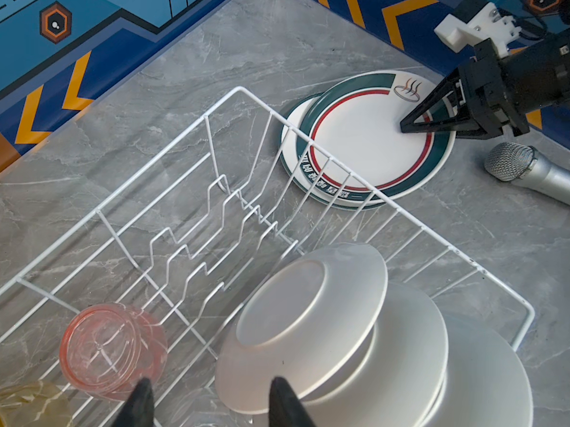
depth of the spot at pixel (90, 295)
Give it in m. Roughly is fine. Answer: About 0.34 meters
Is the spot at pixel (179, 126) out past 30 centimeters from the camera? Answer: Yes
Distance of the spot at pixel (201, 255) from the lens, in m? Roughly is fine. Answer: About 0.39 meters
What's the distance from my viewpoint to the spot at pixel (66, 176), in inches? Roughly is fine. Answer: About 15 inches
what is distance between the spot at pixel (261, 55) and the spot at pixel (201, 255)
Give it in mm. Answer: About 336 millimeters
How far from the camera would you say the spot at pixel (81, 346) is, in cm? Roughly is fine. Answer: About 22 centimeters
